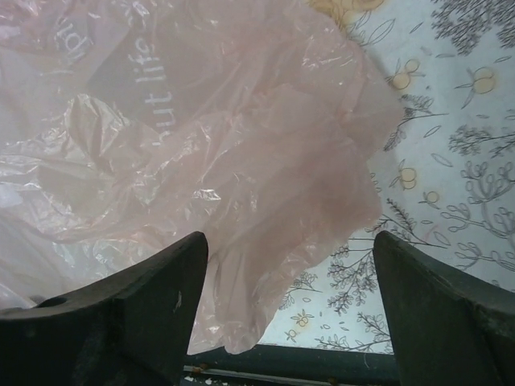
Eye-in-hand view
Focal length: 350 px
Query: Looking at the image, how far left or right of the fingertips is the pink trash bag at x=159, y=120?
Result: left: 9.9 cm
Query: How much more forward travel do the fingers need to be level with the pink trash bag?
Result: roughly 13.0 cm
